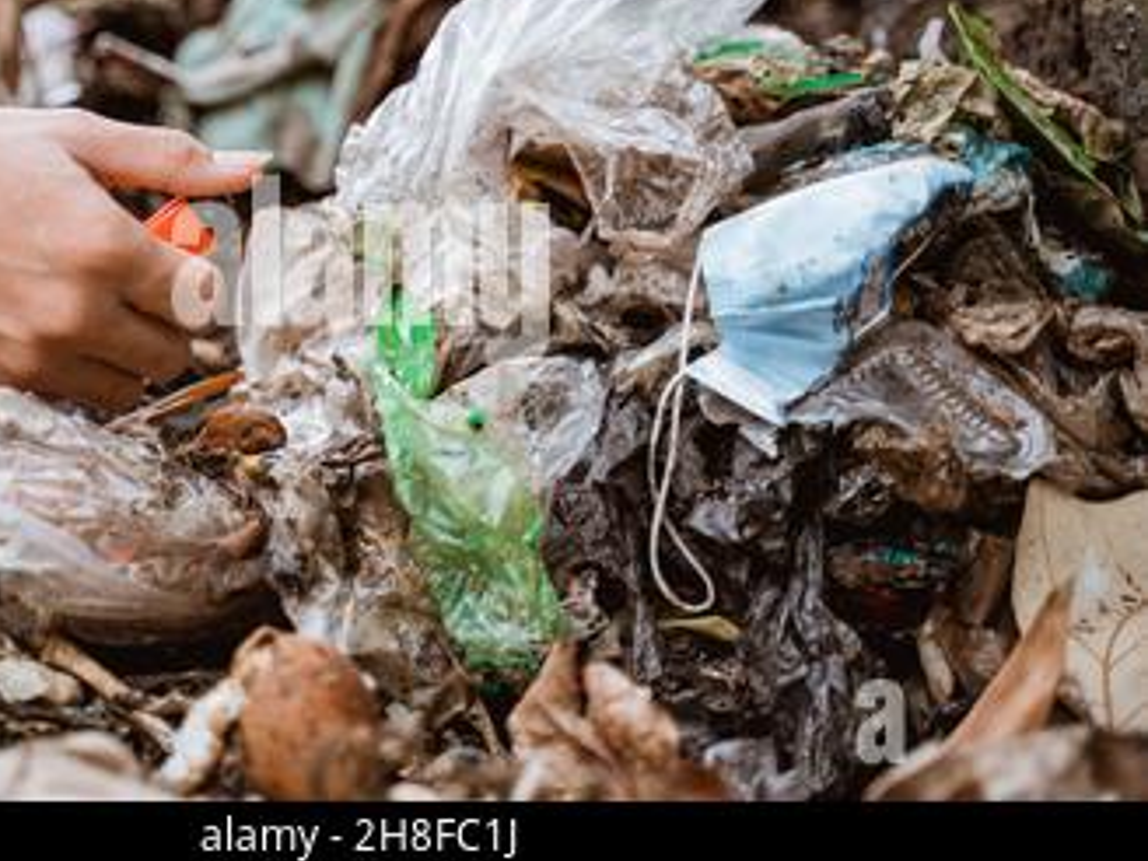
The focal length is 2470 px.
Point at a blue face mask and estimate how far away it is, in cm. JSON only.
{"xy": [810, 278], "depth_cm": 75.7}
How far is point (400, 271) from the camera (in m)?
0.841
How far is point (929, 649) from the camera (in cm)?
76.2
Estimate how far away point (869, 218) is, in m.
0.761
